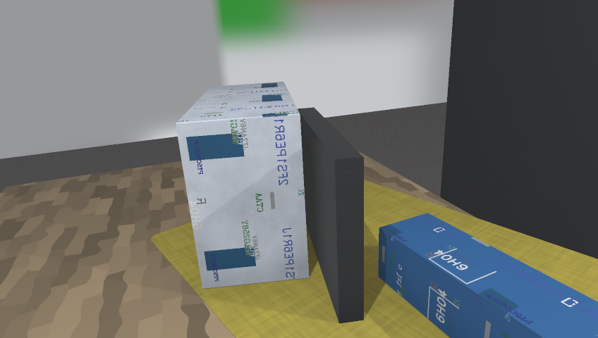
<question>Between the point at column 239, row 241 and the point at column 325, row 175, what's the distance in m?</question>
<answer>0.110</answer>
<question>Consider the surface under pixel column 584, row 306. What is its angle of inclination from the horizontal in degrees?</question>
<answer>0</answer>
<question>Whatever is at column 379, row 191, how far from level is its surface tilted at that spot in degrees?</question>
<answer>0</answer>
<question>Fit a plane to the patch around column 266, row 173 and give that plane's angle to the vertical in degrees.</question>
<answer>0</answer>
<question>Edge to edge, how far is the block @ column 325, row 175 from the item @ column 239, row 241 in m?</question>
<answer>0.008</answer>
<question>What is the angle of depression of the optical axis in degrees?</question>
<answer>19</answer>
